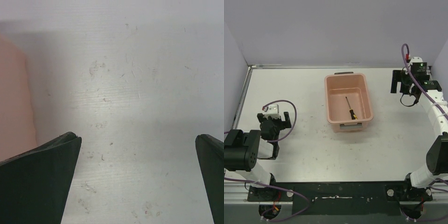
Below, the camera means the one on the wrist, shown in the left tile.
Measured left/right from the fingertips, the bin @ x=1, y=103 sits 16cm to the left.
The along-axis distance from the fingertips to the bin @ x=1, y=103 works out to 8cm.
